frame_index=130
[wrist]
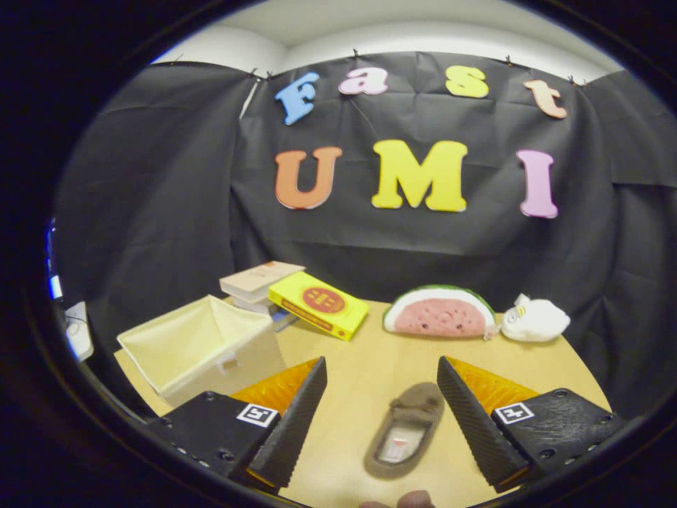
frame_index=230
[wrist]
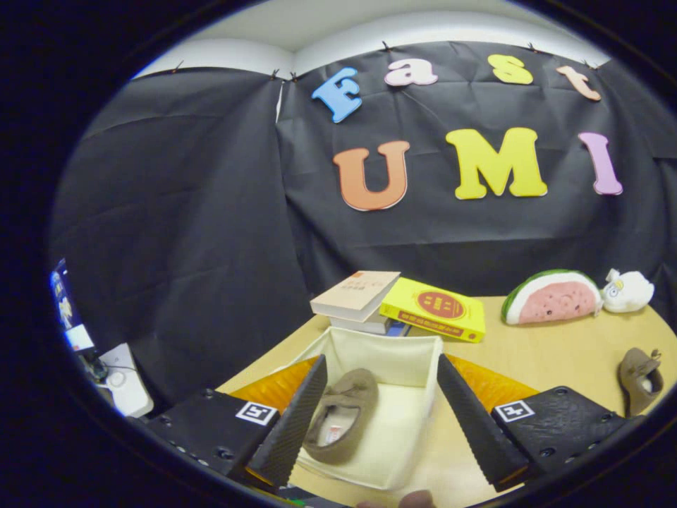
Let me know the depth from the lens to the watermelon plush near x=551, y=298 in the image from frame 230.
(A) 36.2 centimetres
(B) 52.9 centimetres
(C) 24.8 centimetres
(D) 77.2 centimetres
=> (A) 36.2 centimetres
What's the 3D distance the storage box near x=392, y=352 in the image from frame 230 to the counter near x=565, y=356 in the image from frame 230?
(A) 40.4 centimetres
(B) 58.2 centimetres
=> (A) 40.4 centimetres
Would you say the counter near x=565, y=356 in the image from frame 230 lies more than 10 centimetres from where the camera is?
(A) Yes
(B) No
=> (A) Yes
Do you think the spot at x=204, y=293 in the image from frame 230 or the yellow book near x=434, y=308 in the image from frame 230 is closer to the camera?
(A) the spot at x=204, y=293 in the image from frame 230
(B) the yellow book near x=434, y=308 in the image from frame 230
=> (B) the yellow book near x=434, y=308 in the image from frame 230
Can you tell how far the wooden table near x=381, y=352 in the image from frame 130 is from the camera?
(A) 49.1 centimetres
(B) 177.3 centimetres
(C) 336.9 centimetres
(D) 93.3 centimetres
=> (A) 49.1 centimetres
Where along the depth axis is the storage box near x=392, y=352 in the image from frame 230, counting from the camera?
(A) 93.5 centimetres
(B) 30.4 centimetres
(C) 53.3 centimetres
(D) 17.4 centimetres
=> (B) 30.4 centimetres
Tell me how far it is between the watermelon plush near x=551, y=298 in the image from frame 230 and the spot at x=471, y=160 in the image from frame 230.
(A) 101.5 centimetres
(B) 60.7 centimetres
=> (B) 60.7 centimetres
